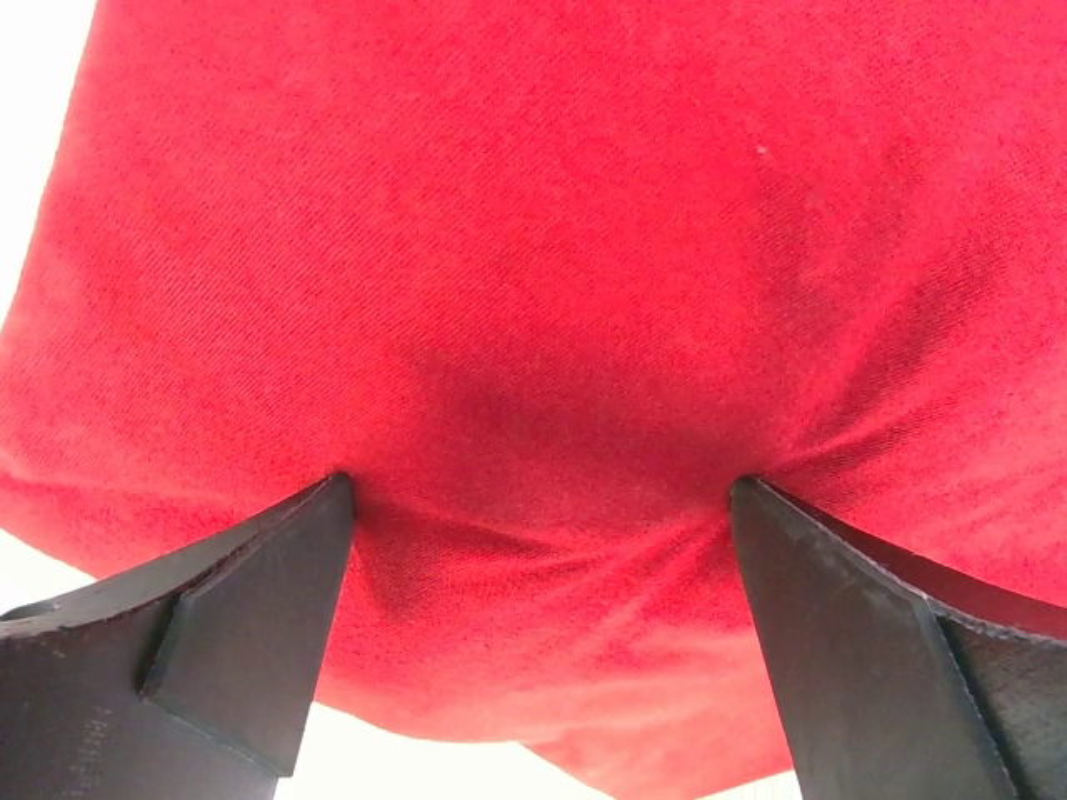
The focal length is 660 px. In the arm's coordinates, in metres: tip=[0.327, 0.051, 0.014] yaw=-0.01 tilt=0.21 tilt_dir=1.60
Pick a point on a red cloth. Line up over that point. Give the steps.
Red cloth: pixel (546, 267)
Spot straight below the gripper: (540, 489)
Offset right in the image ≈ 0.001 m
Offset up in the image ≈ 0.058 m
Image right, in the arm's axes = (cos(yaw), sin(yaw)) = (cos(-0.01), sin(-0.01)) = (1.000, -0.010)
Image up, in the arm's axes = (-sin(yaw), cos(yaw)) = (0.010, 1.000)
Move = offset right * image right + offset up * image up = 0.001 * (1.000, -0.010) + 0.058 * (0.010, 1.000) = (0.002, 0.058) m
New position = tip + move = (0.327, 0.051) + (0.002, 0.058) = (0.329, 0.109) m
Length of the move = sqrt(0.002^2 + 0.058^2) = 0.058 m
Lined up to begin with (within 0.02 m)? 0.058 >= 0.02, so no
